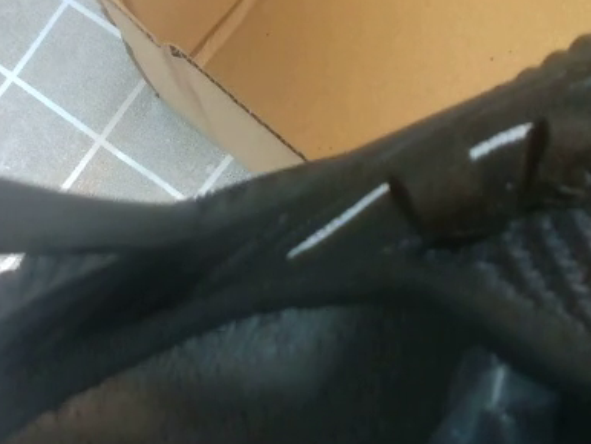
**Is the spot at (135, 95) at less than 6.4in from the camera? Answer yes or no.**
No.

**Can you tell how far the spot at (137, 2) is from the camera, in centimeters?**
~28.3cm.

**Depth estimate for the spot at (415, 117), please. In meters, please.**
~0.358m.

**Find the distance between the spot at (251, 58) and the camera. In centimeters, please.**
~36.1cm.

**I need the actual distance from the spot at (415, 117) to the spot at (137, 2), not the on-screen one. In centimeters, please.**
~12.4cm.

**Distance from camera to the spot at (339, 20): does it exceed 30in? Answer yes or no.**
No.

